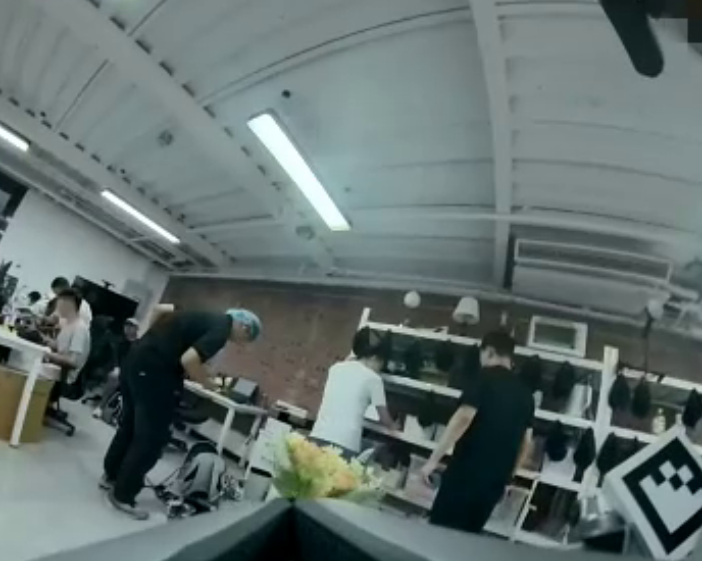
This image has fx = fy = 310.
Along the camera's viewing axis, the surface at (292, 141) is 1.95 m out.
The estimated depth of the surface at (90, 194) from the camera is 3.28 m.
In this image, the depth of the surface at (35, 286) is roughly 3.04 m.
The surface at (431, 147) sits 2.21 m from the camera.
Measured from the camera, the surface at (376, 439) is 2.26 m away.
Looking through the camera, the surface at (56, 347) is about 1.74 m away.
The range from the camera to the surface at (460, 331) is 2.89 m.
